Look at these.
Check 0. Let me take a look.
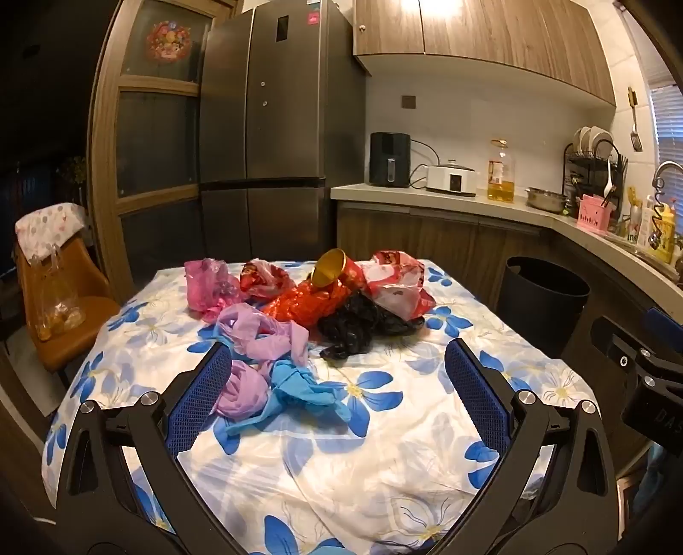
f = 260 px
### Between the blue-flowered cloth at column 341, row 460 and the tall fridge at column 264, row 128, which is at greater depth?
tall fridge

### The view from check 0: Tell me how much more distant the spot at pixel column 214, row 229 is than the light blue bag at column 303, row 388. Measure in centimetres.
103.0

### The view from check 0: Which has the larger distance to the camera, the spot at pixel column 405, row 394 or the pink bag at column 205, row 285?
pink bag at column 205, row 285

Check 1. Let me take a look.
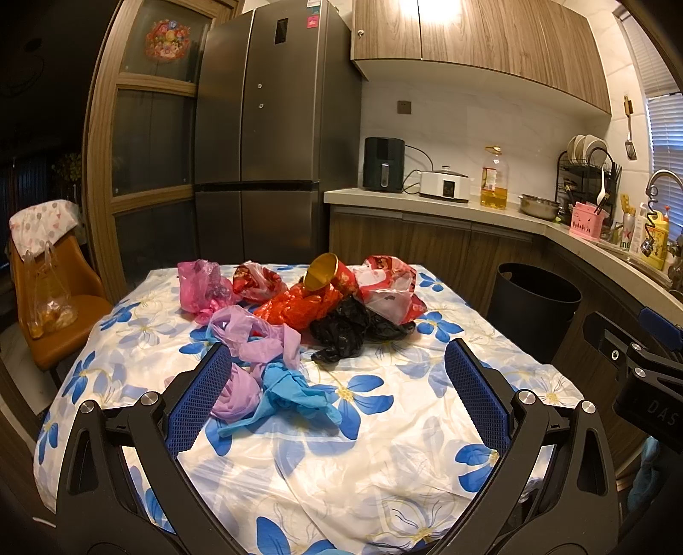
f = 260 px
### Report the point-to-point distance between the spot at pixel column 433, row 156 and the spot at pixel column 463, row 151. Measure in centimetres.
19.4

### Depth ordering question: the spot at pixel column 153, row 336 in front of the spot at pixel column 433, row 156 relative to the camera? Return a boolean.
true

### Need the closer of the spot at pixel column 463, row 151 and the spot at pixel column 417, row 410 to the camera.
spot at pixel column 417, row 410

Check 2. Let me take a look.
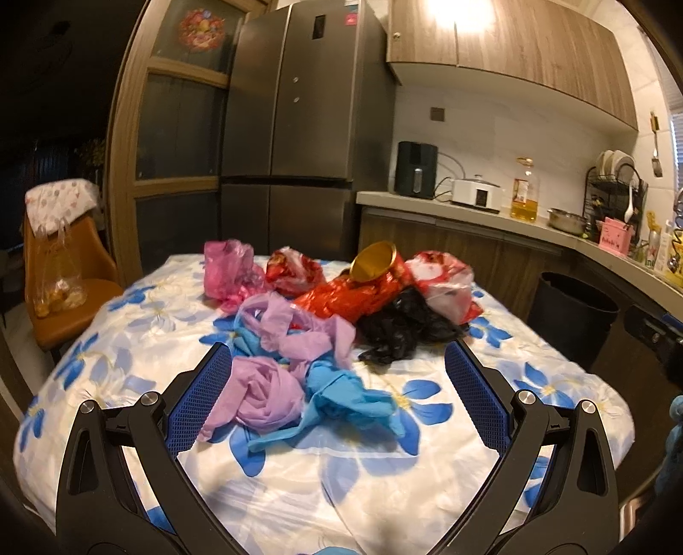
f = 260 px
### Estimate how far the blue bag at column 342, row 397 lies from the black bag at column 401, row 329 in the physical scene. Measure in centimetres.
12.4

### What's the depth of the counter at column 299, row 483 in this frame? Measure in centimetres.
13.5

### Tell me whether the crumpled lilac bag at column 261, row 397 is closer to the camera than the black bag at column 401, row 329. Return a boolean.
true

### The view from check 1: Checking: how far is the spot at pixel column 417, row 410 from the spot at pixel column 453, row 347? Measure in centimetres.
20.8

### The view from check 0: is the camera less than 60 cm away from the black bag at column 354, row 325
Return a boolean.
true

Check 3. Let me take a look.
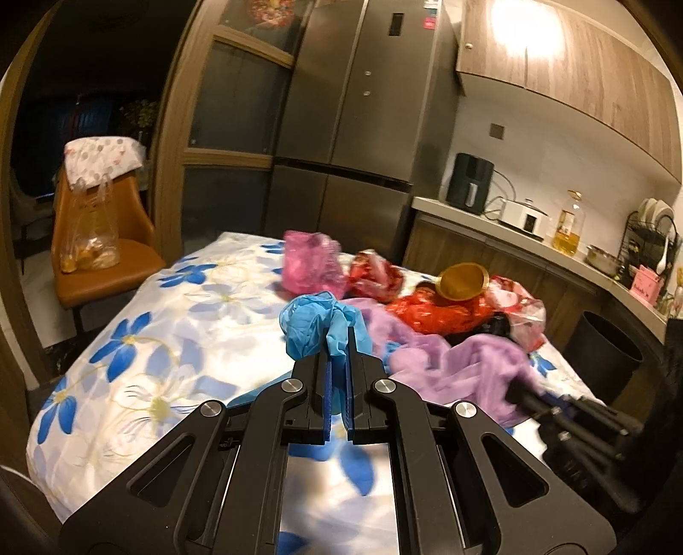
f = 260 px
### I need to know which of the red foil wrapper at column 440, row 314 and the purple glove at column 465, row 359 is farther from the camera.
red foil wrapper

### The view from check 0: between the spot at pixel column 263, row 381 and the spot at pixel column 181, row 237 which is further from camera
spot at pixel column 181, row 237

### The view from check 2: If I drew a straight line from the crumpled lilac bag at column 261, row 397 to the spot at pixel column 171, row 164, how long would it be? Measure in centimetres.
125.4

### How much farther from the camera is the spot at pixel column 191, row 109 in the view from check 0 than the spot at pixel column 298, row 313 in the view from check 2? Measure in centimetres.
78.9

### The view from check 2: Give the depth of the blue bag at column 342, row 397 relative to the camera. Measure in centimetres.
17.9

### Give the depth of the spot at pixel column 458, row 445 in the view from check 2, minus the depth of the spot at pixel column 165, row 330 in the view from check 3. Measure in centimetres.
-4.4

